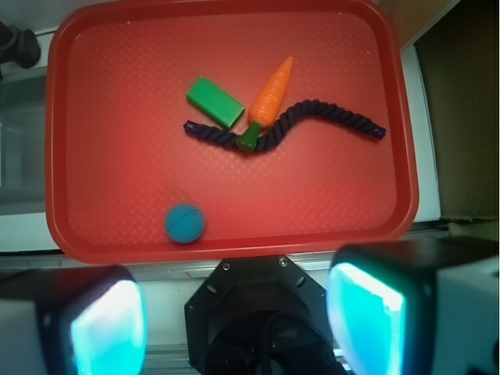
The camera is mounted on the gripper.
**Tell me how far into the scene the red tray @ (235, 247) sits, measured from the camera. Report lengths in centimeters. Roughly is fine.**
About 27 cm.

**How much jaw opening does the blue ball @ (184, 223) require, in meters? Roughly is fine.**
About 0.04 m.

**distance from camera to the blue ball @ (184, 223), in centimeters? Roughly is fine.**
About 26 cm.

